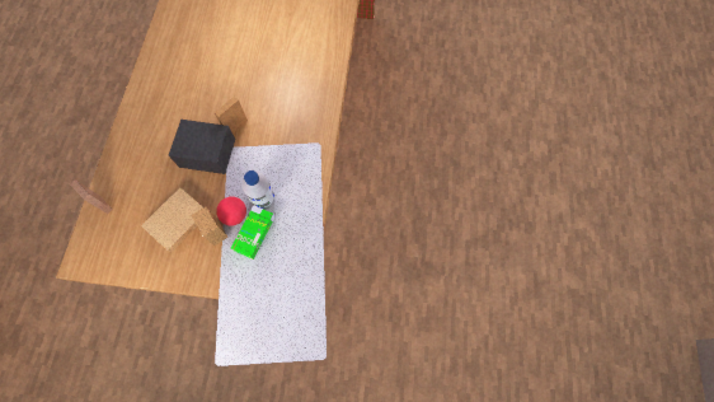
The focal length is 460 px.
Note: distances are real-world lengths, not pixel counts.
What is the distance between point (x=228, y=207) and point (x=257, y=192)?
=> roughly 8.2 centimetres
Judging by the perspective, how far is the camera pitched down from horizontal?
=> roughly 71 degrees
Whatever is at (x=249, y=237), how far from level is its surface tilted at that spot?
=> roughly 0 degrees
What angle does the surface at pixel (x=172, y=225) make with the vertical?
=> roughly 90 degrees
